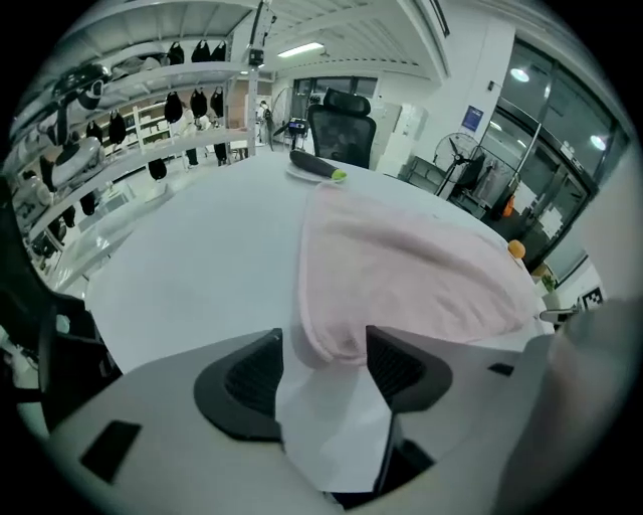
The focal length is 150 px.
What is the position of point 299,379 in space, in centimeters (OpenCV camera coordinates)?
(-1.6, 9.2, 9.5)

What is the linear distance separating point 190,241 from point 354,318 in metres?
0.213

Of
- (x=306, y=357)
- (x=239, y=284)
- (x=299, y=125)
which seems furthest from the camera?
(x=299, y=125)

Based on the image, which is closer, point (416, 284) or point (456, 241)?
point (416, 284)

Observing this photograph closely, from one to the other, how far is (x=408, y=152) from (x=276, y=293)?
335.1 cm

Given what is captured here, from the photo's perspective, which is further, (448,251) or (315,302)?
(448,251)

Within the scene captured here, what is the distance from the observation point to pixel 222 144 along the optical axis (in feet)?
3.386

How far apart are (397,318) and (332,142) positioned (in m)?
1.139

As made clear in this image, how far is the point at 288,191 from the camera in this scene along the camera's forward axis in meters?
0.274

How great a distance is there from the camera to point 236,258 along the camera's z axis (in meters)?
0.156

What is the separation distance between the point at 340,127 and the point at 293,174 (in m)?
0.908

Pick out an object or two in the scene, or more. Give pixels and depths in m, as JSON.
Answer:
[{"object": "towel", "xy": [402, 262], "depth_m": 0.200}]

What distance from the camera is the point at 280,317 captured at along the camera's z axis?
12.4 cm

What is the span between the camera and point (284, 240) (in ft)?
0.611

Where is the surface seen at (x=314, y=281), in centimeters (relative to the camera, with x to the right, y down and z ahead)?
(-0.7, 2.5, 15.6)

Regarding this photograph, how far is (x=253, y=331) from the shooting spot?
0.367 feet

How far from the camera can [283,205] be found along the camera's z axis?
239mm

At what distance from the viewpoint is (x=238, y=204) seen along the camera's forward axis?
22.3 cm
